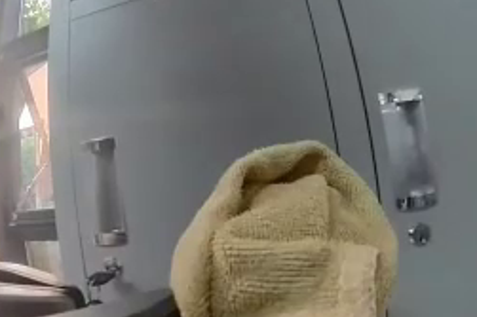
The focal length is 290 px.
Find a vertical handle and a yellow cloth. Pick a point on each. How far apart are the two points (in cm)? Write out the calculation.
Vertical handle: pixel (109, 209), depth ≈ 27.5 cm
Yellow cloth: pixel (286, 257), depth ≈ 8.1 cm
Difference in the image plane ≈ 12.9 cm
Depth difference = 27.5 - 8.1 = 19.4 cm
Total distance = sqrt(difference in the image plane^2 + depth difference^2) = sqrt(12.9^2 + 19.4^2) = 23.3 cm
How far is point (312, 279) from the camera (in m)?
0.078
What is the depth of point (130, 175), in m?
0.273
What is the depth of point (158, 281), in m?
0.260
